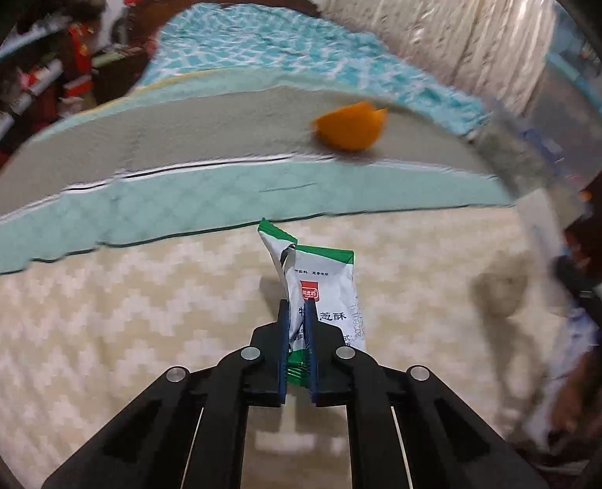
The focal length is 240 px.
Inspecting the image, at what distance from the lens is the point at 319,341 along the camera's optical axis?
84 mm

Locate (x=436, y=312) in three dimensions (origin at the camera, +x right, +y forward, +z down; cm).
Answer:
(11.8, 17.8, 5.8)

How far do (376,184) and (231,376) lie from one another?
0.249 m

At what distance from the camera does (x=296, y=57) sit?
68.6cm

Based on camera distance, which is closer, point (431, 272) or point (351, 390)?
point (351, 390)

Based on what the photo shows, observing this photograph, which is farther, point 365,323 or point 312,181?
point 312,181

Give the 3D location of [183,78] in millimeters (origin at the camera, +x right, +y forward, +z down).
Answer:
(-237, 357, -340)

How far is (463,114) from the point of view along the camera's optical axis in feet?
2.220

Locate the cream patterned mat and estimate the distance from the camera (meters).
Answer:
(108, 320), 0.114 meters

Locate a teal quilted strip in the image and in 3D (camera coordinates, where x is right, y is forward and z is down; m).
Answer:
(186, 206), at (-0.094, 0.181, -0.032)

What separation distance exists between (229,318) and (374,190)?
0.656 feet

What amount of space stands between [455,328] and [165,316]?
231mm

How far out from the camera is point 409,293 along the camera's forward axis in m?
0.183

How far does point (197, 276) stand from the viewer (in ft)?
0.493

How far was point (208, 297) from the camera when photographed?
0.144m

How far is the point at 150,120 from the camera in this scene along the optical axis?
0.851ft

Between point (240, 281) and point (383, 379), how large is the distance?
0.116 m

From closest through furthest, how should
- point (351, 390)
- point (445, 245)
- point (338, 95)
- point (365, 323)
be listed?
point (351, 390), point (365, 323), point (445, 245), point (338, 95)

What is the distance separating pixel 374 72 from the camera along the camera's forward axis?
2.318 ft
